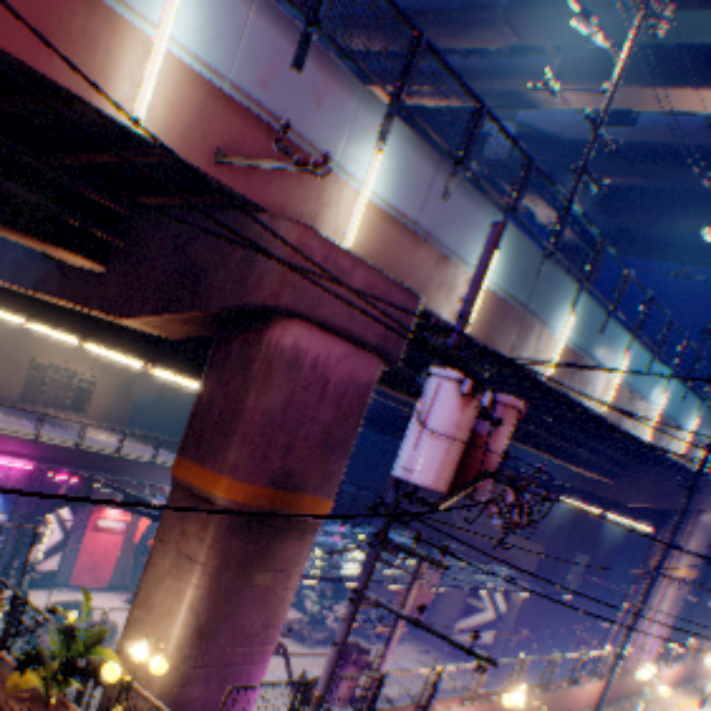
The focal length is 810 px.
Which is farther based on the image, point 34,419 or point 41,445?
point 34,419

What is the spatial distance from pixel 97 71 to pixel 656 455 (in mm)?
31397

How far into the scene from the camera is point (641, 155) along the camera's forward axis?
46.4 meters

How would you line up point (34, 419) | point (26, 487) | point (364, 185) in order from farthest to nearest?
point (34, 419) → point (26, 487) → point (364, 185)

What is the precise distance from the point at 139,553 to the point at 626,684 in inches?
895

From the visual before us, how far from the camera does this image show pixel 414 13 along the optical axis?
3812cm

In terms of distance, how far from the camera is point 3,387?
54856 mm

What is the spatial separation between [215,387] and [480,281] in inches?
177

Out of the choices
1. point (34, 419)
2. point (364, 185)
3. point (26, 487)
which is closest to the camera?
point (364, 185)

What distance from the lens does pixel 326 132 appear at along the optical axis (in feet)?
45.9

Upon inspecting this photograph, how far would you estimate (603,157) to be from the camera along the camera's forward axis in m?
47.6

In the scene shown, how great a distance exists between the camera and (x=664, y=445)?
111 ft

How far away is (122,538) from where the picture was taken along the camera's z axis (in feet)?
129

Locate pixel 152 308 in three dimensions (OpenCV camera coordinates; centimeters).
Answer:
(-363, -75, 1411)

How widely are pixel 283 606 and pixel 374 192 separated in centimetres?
781

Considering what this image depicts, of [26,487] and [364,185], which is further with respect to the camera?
[26,487]

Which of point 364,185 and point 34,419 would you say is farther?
point 34,419

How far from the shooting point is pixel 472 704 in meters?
19.6

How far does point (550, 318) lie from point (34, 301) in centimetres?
1308

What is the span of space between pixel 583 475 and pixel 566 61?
61.3 ft

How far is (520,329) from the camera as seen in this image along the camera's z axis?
21.4 meters

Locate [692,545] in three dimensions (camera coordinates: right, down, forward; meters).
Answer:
(15.04, 9.14, 39.36)

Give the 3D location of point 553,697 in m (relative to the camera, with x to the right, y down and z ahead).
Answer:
(5.85, 10.42, 24.30)
